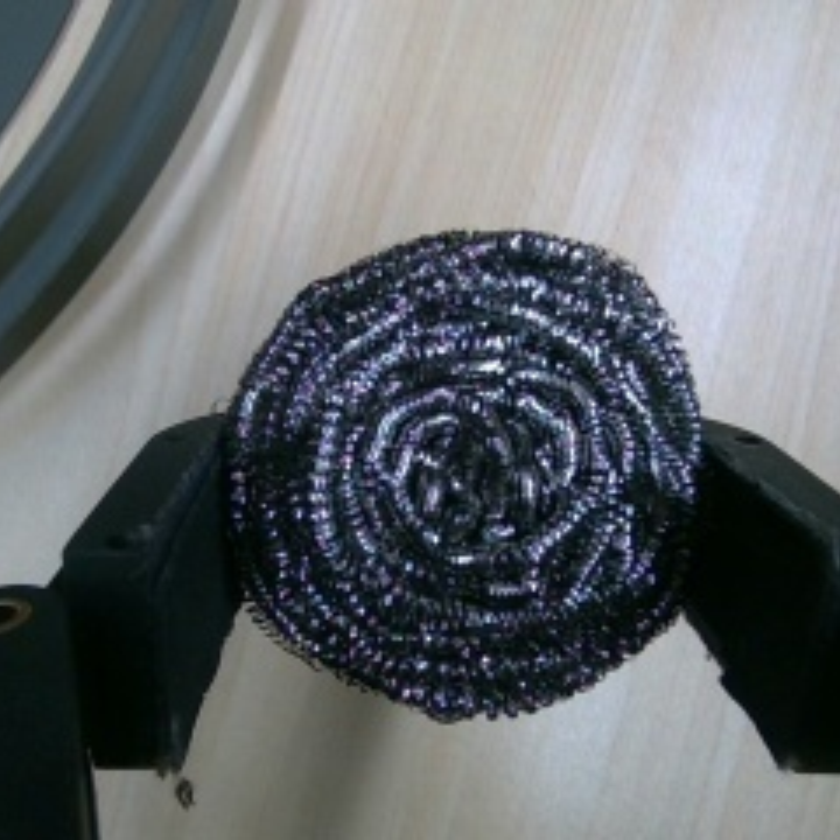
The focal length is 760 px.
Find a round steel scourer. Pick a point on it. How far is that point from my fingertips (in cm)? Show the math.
Where the fingertips would meet: pixel (450, 470), depth ≈ 11.4 cm
Round steel scourer: pixel (463, 421), depth ≈ 7.0 cm
Forward = object depth − fingertip depth = 7.0 − 11.4 = -4.4 cm
Right of the fingertips ≈ -0.2 cm
Down from the fingertips ≈ -0.7 cm
Straight-line distance = √(forward² + right² + down²) = √((-4.4)² + (-0.2)² + (-0.7)²) = 4.5 cm
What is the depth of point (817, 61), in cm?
17.8
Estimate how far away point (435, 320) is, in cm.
7.0
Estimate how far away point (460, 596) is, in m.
0.071
